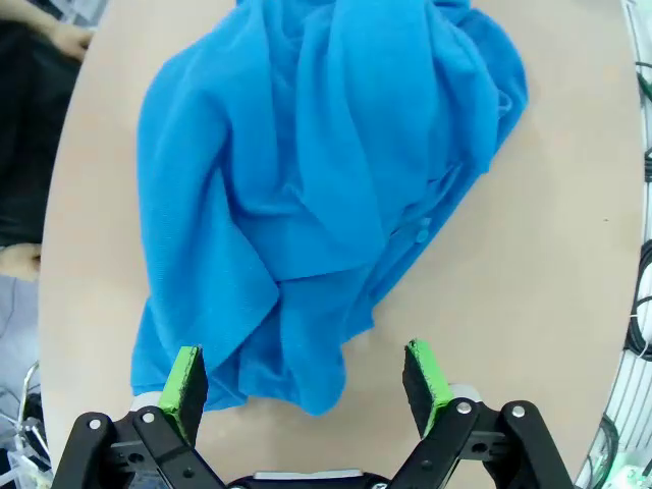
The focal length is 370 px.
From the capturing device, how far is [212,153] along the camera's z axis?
0.16 metres

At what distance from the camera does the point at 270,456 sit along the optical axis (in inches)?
11.42

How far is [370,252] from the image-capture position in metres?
0.17

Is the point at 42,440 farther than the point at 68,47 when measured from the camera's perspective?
Yes

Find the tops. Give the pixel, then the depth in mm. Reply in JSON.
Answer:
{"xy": [326, 173], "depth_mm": 164}

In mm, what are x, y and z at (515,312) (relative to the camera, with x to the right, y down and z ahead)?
(160, 50, 269)

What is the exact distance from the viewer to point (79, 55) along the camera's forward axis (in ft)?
1.44

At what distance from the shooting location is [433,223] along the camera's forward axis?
0.27 m

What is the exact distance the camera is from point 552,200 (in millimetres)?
266

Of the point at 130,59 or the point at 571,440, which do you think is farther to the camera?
the point at 130,59

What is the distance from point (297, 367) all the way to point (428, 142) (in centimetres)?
13.6

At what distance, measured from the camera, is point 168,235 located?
0.539ft

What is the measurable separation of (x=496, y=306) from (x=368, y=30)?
0.731 ft

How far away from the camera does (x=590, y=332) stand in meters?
0.26

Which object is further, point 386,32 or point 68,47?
point 68,47

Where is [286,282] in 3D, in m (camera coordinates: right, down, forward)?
(-0.016, 0.016, 0.185)

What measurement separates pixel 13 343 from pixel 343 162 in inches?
76.28

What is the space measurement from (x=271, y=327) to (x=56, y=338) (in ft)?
0.92
